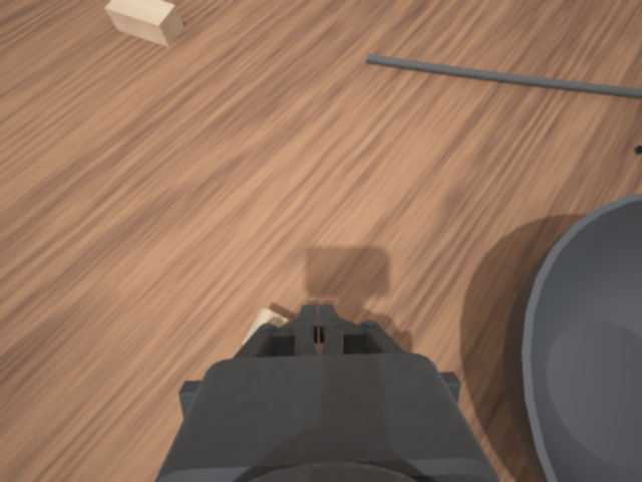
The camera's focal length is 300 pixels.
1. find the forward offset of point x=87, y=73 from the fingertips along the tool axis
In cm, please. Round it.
12 cm along the approach axis.
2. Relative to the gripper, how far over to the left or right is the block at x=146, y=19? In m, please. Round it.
Roughly 0.12 m to the left.
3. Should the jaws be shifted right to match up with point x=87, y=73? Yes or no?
No.
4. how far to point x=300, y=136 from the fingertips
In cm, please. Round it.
12 cm, roughly.
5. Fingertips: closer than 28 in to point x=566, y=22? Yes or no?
Yes.
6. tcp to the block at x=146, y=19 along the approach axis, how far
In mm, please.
About 125 mm.
